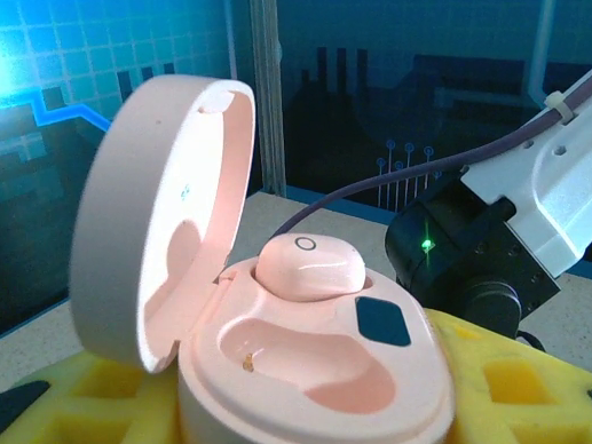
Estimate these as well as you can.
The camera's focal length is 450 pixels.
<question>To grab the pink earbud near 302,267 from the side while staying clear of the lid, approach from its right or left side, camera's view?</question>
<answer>Right.</answer>
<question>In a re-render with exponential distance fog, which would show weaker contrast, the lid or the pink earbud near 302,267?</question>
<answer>The pink earbud.</answer>
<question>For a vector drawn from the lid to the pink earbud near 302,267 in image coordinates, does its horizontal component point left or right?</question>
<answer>Right.</answer>
